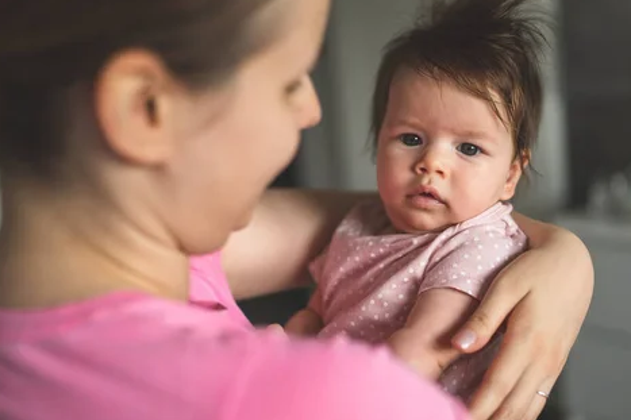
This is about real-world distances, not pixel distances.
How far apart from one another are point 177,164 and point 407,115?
14.5 inches

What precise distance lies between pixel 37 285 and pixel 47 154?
0.29ft

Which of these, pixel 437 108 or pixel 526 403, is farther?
pixel 437 108

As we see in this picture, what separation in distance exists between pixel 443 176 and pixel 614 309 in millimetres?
1566

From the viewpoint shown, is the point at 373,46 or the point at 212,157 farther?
the point at 373,46

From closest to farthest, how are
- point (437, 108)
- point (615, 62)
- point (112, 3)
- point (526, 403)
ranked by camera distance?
point (112, 3) < point (526, 403) < point (437, 108) < point (615, 62)

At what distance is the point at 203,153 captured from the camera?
1.85ft

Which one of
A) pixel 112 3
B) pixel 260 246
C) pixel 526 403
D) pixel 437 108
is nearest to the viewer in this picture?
pixel 112 3

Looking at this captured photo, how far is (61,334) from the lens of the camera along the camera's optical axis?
1.76 ft

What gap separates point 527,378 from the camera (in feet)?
2.38

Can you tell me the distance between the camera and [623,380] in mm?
2274

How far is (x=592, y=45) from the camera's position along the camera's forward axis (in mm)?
2580

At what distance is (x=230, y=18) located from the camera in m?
0.52

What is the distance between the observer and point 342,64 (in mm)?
2861

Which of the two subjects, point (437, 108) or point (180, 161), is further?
point (437, 108)

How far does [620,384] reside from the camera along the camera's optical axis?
2.28 meters

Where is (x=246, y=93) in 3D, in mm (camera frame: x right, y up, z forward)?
(-46, 77, 549)

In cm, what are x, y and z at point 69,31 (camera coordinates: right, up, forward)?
(-15, 11, 51)

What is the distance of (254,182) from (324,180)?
226 cm

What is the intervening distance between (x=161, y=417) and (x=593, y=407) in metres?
2.08

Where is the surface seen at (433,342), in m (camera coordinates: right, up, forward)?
(0.11, -0.12, 0.77)

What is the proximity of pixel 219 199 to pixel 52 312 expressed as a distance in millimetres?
136

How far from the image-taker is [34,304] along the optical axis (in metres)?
0.56
